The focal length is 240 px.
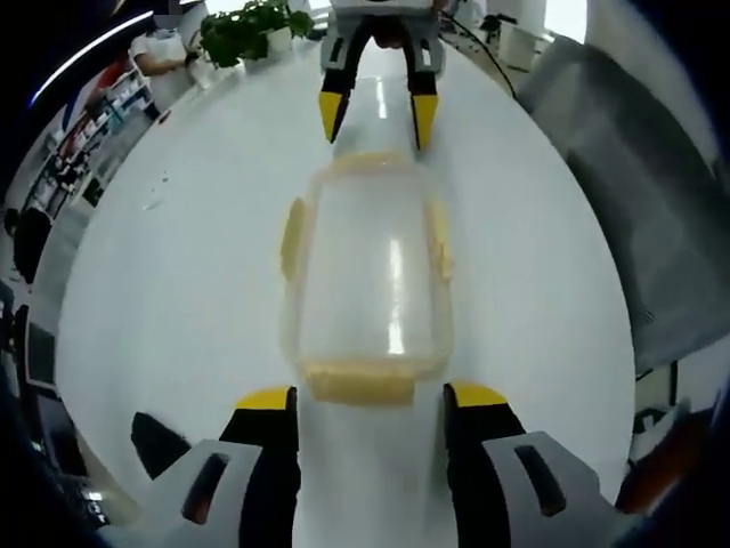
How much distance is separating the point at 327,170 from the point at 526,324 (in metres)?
0.216

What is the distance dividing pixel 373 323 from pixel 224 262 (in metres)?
0.144

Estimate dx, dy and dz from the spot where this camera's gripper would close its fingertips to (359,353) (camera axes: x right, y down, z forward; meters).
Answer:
(-0.004, -0.001, 0.023)

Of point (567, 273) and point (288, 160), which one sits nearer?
point (567, 273)

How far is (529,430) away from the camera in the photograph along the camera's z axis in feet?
0.366

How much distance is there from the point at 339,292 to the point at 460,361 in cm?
9.3

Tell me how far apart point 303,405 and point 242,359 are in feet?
0.190

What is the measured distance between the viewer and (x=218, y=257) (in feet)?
0.627

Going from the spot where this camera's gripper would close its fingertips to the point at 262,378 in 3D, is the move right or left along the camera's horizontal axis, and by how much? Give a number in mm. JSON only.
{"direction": "left", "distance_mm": 73}

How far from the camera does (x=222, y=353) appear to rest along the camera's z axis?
155 mm

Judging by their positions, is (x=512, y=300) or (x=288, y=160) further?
(x=288, y=160)

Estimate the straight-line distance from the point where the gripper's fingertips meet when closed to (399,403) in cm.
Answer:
3.6

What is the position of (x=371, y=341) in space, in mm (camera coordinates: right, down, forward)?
(0, 43, 150)

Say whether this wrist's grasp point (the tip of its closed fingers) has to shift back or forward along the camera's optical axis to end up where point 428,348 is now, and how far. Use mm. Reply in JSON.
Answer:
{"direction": "forward", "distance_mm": 20}

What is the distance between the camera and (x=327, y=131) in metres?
0.185

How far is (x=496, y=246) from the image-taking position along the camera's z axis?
0.168 m

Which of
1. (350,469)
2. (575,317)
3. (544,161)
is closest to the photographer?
(350,469)

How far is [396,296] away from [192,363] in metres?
0.178

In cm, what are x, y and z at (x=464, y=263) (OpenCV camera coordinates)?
(6.8, -0.8, 16.5)

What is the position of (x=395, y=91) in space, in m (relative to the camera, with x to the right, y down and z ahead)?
(0.036, -0.271, 0.283)

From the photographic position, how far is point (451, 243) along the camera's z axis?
17.3cm

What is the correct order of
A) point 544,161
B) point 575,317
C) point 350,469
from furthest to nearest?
1. point 544,161
2. point 575,317
3. point 350,469

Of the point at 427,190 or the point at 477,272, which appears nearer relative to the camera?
the point at 477,272

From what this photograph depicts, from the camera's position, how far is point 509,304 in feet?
0.491

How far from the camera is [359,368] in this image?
0.471 ft

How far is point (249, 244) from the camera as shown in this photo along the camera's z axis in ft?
0.630

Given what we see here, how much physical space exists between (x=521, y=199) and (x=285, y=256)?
214mm
